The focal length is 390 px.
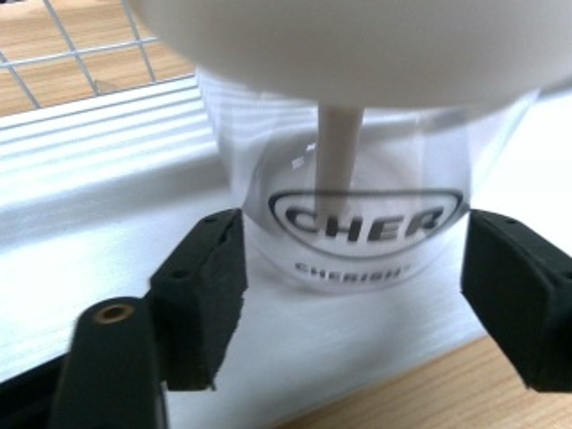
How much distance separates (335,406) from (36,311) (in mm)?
99

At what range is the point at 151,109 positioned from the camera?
0.175m

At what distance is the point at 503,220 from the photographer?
0.277ft

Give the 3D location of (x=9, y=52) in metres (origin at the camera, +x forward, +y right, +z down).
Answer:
(0.224, -0.152, -0.090)

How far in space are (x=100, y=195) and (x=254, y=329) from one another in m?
0.079

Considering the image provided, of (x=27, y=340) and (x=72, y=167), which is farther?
(x=72, y=167)

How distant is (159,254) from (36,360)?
4.5cm

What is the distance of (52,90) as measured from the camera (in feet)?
0.669

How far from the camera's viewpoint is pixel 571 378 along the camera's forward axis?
0.217 feet

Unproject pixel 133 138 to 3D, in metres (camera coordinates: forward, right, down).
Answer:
(0.166, -0.063, -0.032)

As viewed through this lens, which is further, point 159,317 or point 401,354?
point 401,354

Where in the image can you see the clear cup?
[358, 218]

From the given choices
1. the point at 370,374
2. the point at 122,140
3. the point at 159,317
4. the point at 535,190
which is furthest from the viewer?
the point at 122,140

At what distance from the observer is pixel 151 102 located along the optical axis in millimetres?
177

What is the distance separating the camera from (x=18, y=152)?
165mm

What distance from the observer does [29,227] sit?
0.474 ft

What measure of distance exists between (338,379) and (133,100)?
0.480 feet

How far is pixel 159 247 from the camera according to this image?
137mm
